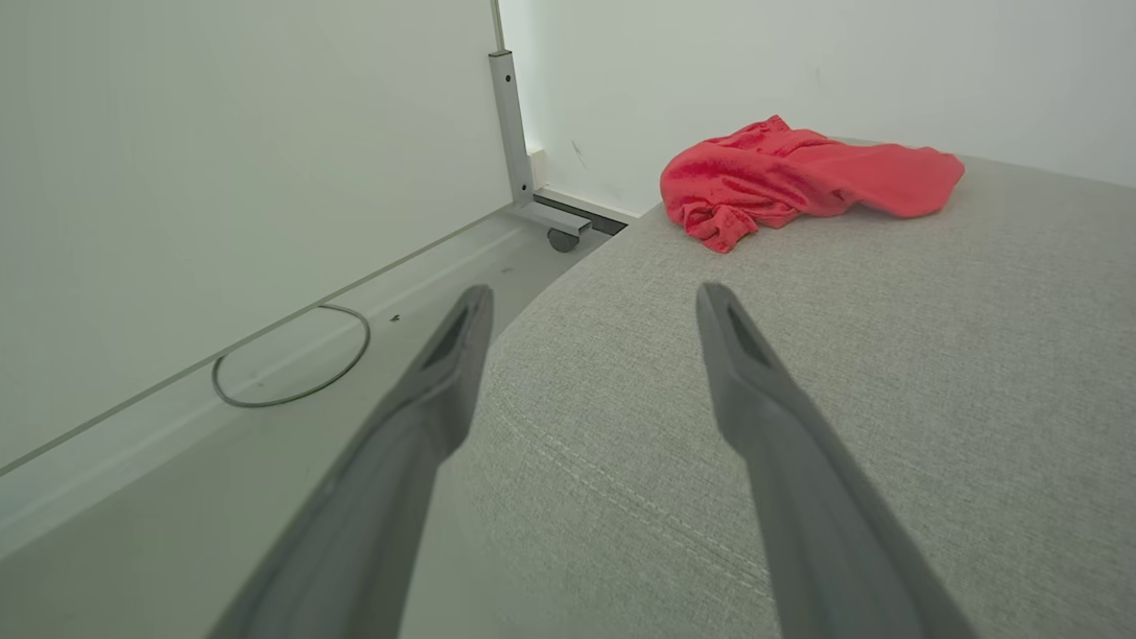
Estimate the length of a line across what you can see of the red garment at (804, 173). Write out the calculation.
Actual size ≈ 21.9 cm
Endpoints: (664, 200), (935, 149)
Size in pixels = √((935 - 664)² + (200 - 149)²) = 276 px
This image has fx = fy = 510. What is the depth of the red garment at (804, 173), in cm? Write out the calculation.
Depth = focal length × actual size / size in pixels = 510 × 21.9 / 276 = 40.5 cm
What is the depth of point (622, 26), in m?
0.838
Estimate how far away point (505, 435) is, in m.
0.297
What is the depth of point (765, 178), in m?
0.377
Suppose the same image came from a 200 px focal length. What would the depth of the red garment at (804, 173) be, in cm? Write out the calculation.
Depth = focal length × actual size / size in pixels = 200 × 21.9 / 276 = 15.9 cm
